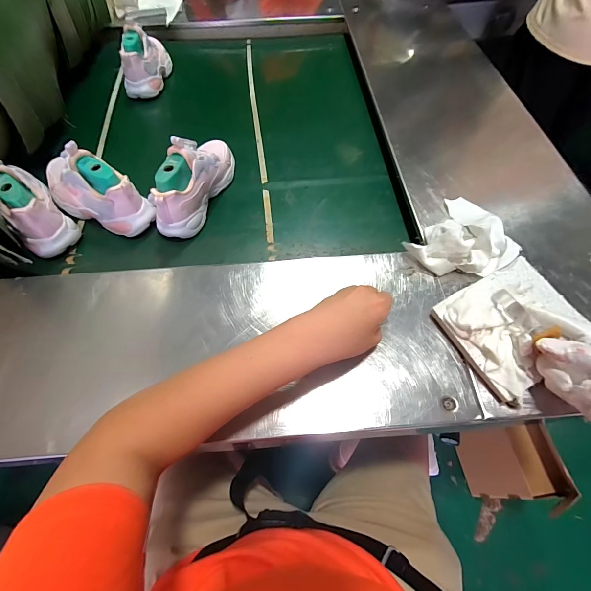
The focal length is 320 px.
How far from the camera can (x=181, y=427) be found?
27.2 cm

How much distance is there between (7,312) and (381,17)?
1.216 metres

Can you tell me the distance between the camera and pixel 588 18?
0.718 m

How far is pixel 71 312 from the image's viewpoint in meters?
0.431

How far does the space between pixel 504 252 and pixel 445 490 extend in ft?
2.803

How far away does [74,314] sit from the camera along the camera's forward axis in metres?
0.429

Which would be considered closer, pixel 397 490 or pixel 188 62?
pixel 397 490

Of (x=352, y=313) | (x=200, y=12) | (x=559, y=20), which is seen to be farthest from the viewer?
(x=200, y=12)

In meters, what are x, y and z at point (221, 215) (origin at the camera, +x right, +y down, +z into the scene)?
(-0.128, -0.140, 0.554)

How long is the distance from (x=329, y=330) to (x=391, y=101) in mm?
1083

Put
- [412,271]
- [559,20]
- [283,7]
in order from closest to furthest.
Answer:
[412,271]
[559,20]
[283,7]

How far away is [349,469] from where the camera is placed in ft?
1.889

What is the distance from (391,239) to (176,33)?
824 millimetres

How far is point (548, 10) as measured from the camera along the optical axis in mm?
778

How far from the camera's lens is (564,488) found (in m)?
0.748

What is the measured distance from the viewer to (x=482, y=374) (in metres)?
0.361

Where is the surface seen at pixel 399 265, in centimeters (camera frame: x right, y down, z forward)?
(14.7, -4.3, 45.2)

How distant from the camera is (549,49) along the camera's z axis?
31.74 inches

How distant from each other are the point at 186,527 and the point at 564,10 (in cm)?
128.2

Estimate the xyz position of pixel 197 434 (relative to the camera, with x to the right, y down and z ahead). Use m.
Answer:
(-0.085, 0.122, 0.280)

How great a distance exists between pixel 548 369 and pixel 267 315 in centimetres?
31.8

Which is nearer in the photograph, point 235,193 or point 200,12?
point 235,193
